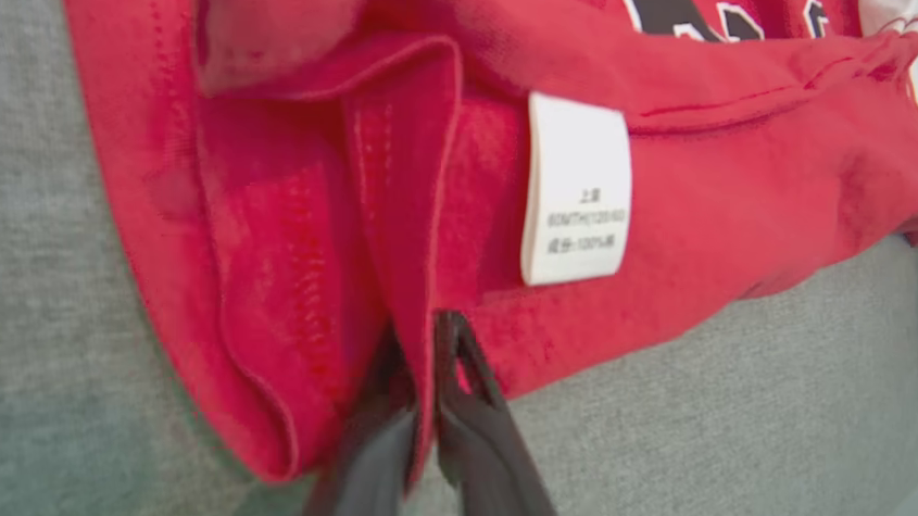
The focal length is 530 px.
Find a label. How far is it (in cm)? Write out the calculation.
Location: (582, 167)
Endpoints: (573, 280), (582, 104)
Span in pixels = √((582 − 573)² + (280 − 104)²) = 176 px
True span ≈ 3.2 cm
Distance from the camera = focal length × true span / span in pixels = 530 × 3.2 / 176 = 9.6 cm
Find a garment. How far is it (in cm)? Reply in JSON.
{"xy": [316, 62], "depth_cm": 8.1}
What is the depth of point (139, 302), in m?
0.078
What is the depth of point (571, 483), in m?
0.119
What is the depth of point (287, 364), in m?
0.086
